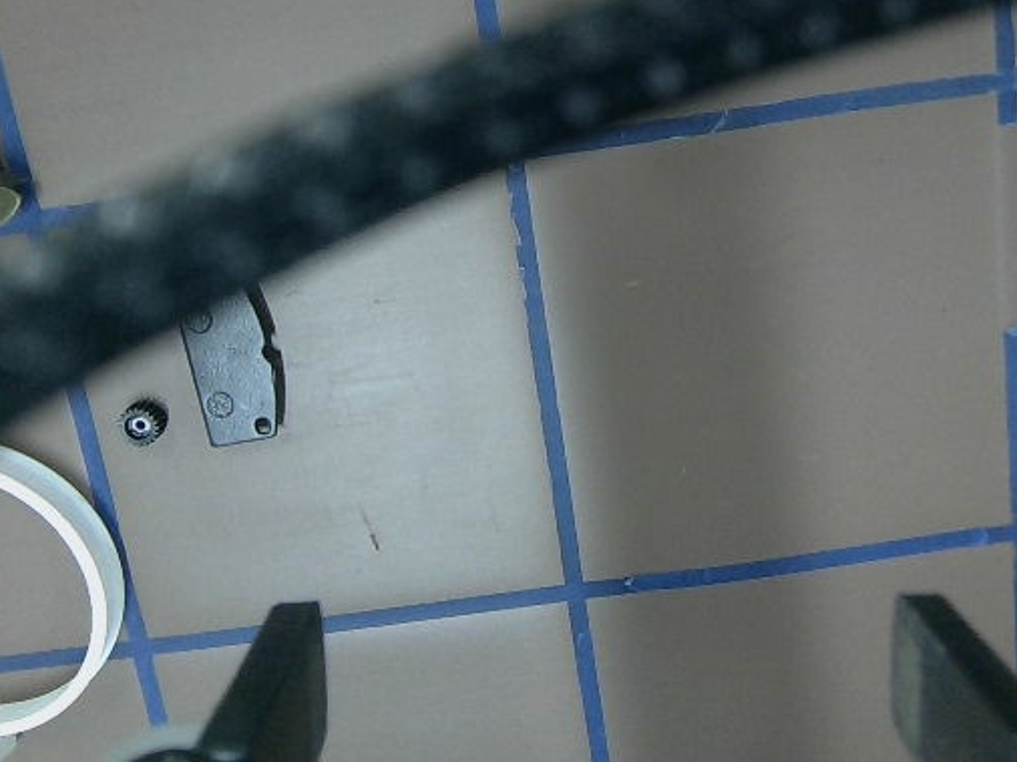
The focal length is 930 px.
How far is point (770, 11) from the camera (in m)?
0.134
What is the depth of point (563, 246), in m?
0.468
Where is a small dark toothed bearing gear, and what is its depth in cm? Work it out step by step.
Location: (143, 421)
Edges: (127, 439), (161, 405)
Span in pixels = √((161 − 127)² + (439 − 405)²) = 48 px
Real span ≈ 2.4 cm
Depth = focal length × real span / span in pixels = 930 × 2.4 / 48 = 46.5 cm
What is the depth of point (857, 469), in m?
0.493
